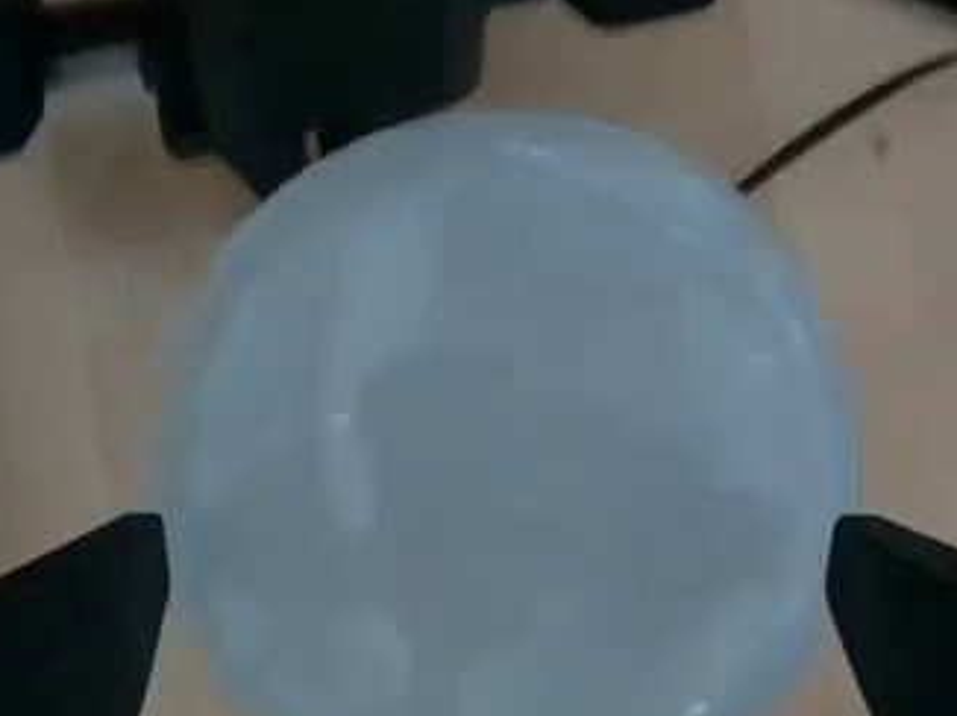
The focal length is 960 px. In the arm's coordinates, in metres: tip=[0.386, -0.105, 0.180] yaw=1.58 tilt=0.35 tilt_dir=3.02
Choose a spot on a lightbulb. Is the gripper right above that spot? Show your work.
Lightbulb: pixel (509, 432)
Where the gripper would land: (472, 510)
Error right in the picture ~ 0.005 m
Error up in the picture ~ 0.011 m
Picture right, in the arm's axes = (cos(yaw), sin(yaw)) = (cos(1.58), sin(1.58)) = (-0.009, 1.000)
Picture up, in the arm's axes = (-sin(yaw), cos(yaw)) = (-1.000, -0.009)
Move = error right * picture right + error up * picture up = 0.005 * (-0.009, 1.000) + 0.011 * (-1.000, -0.009) = (-0.011, 0.005) m
Target = tip + move = (0.386, -0.105) + (-0.011, 0.005) = (0.375, -0.100) m
Distance to move = sqrt((-0.011)**2 + 0.005**2) = 0.012 m
Lined up (within 0.02 m)? 0.012 < 0.02, so yes
